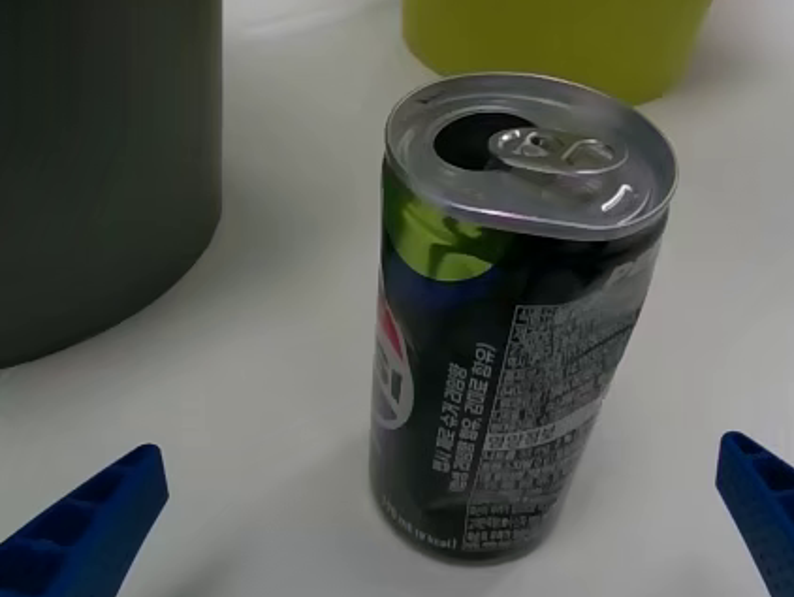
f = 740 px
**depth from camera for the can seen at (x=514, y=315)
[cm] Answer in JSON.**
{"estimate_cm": 12.3}

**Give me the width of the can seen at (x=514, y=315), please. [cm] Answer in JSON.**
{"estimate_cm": 4.9}

